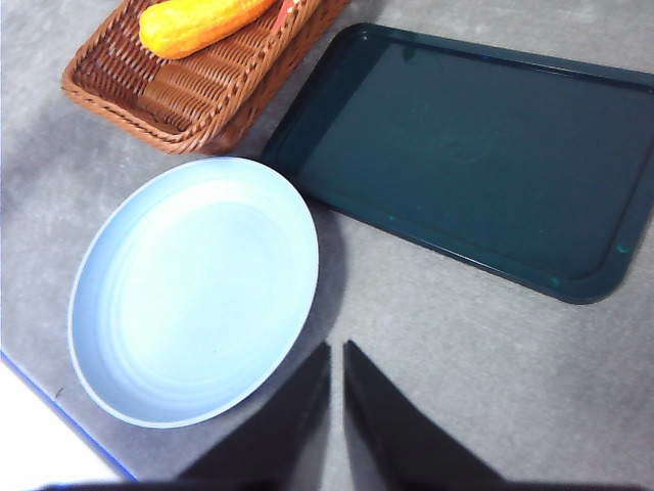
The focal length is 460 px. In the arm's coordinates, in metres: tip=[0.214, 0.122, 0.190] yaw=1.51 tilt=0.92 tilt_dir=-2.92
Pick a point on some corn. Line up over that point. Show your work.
Corn: pixel (178, 28)
Going straight down, the gripper lands at: (436, 430)
Offset right in the picture ≈ -0.181 m
Offset up in the picture ≈ 0.328 m
Picture right, in the arm's axes = (cos(yaw), sin(yaw)) = (cos(1.51), sin(1.51)) = (0.061, 0.998)
Picture up, in the arm's axes = (-sin(yaw), cos(yaw)) = (-0.998, 0.061)
Move = offset right × picture right + offset up × picture up = -0.181 × (0.061, 0.998) + 0.328 × (-0.998, 0.061) = (-0.338, -0.161) m
New position = tip + move = (0.214, 0.122) + (-0.338, -0.161) = (-0.124, -0.039) m
Length of the move = √((-0.338)² + (-0.161)²) = 0.374 m
Lined up before moving (within 0.02 m)? 0.374 ≥ 0.02, so no
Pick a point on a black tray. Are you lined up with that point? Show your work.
Black tray: pixel (503, 159)
Going straight down, the gripper lands at: (436, 430)
Offset right in the picture ≈ 0.063 m
Offset up in the picture ≈ 0.165 m
Picture right, in the arm's axes = (cos(yaw), sin(yaw)) = (cos(1.51), sin(1.51)) = (0.061, 0.998)
Picture up, in the arm's axes = (-sin(yaw), cos(yaw)) = (-0.998, 0.061)
Move = offset right × picture right + offset up × picture up = 0.063 × (0.061, 0.998) + 0.165 × (-0.998, 0.061) = (-0.161, 0.073) m
New position = tip + move = (0.214, 0.122) + (-0.161, 0.073) = (0.053, 0.195) m
Length of the move = √((-0.161)² + 0.073²) = 0.177 m
Lined up (within 0.02 m)? 0.177 ≥ 0.02, so no
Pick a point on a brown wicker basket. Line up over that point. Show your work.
Brown wicker basket: pixel (196, 102)
Going straight down, the gripper lands at: (436, 430)
Offset right in the picture ≈ -0.183 m
Offset up in the picture ≈ 0.279 m
Picture right, in the arm's axes = (cos(yaw), sin(yaw)) = (cos(1.51), sin(1.51)) = (0.061, 0.998)
Picture up, in the arm's axes = (-sin(yaw), cos(yaw)) = (-0.998, 0.061)
Move = offset right × picture right + offset up × picture up = -0.183 × (0.061, 0.998) + 0.279 × (-0.998, 0.061) = (-0.290, -0.166) m
New position = tip + move = (0.214, 0.122) + (-0.290, -0.166) = (-0.076, -0.044) m
Length of the move = √((-0.290)² + (-0.166)²) = 0.334 m
Lined up before moving (within 0.02 m)? 0.334 ≥ 0.02, so no
